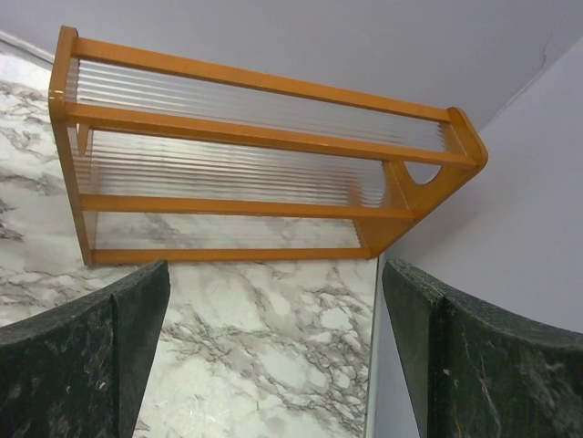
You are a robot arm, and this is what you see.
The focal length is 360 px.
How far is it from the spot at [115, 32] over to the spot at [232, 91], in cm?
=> approx. 40.8 centimeters
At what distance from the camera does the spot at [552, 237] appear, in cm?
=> approx. 41.9 centimeters
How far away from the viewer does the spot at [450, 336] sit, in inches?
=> approx. 3.5 inches
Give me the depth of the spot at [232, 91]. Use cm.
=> approx. 38.3 centimeters
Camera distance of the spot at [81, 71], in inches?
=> approx. 12.7 inches
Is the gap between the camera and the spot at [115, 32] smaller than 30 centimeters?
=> no
